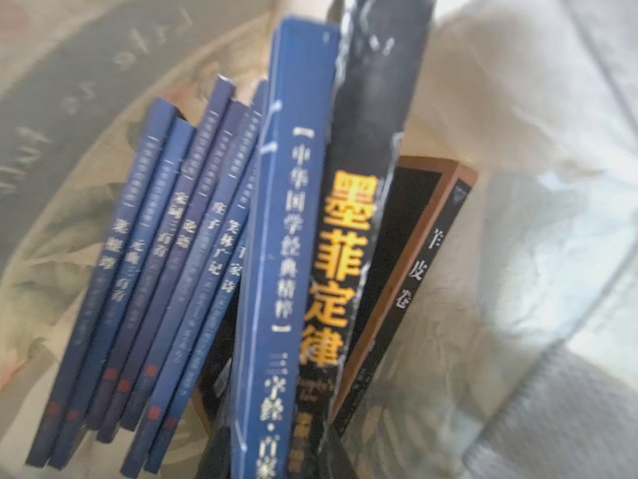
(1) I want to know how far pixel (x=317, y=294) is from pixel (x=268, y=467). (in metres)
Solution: 0.034
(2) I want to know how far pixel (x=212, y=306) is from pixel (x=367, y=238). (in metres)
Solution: 0.117
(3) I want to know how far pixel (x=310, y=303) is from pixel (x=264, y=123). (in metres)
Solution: 0.037
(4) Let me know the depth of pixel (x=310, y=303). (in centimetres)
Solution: 7.1
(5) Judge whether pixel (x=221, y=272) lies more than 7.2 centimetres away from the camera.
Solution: yes
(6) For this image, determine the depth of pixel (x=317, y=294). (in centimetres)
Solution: 7.1
